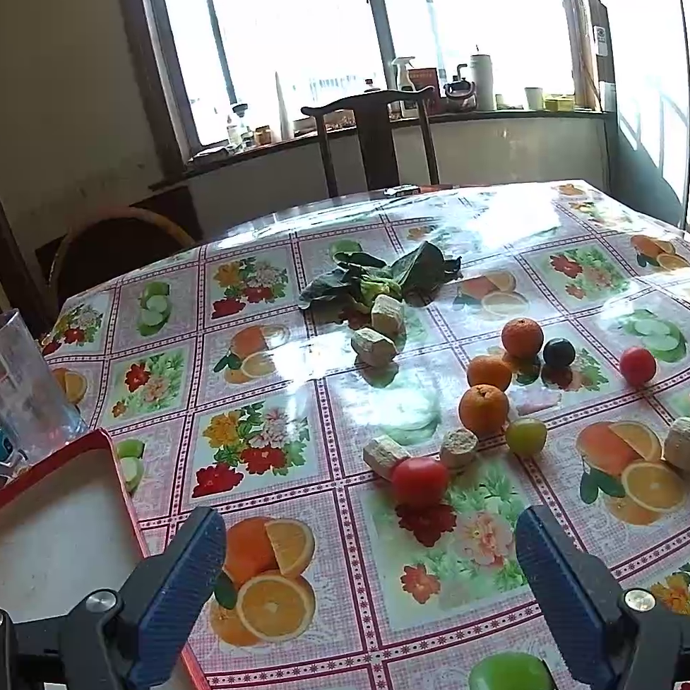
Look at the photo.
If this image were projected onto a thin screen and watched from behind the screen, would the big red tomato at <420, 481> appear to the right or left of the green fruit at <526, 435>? right
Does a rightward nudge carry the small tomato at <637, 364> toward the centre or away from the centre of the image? away from the centre
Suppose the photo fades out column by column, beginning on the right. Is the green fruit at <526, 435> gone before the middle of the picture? yes
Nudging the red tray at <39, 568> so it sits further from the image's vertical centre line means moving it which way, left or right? left
